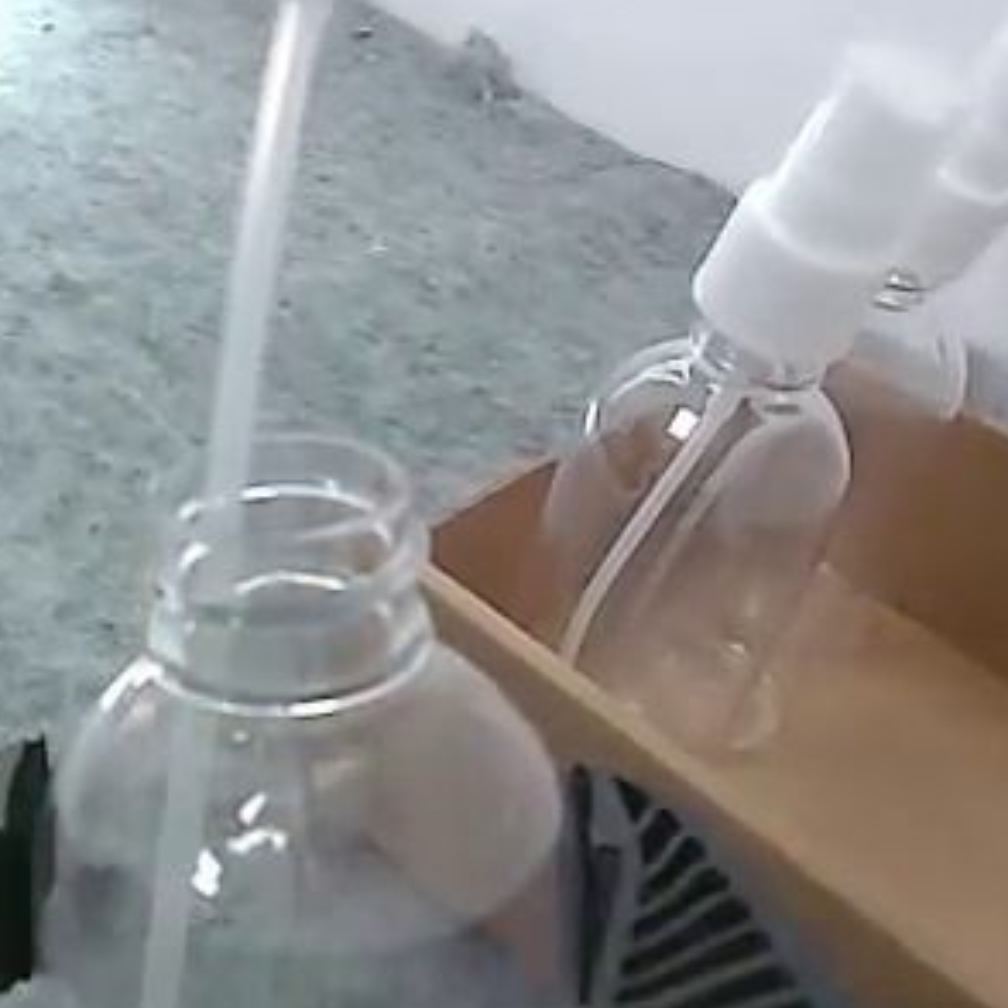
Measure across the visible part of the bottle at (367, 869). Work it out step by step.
Actual size ≈ 4.2 cm
Opposite edges: (56, 869), (567, 869)
Size in pixels = 567 − 56 = 511 px
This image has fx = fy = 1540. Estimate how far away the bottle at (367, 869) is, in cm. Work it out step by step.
Distance = focal length × actual size ÷ size in pixels = 1540 × 4.2 ÷ 511 = 12.7 cm
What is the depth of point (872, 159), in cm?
20.5
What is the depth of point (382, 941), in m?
0.122
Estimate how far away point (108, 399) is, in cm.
38.6
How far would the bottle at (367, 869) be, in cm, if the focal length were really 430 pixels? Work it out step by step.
Distance = focal length × actual size ÷ size in pixels = 430 × 4.2 ÷ 511 = 3.5 cm
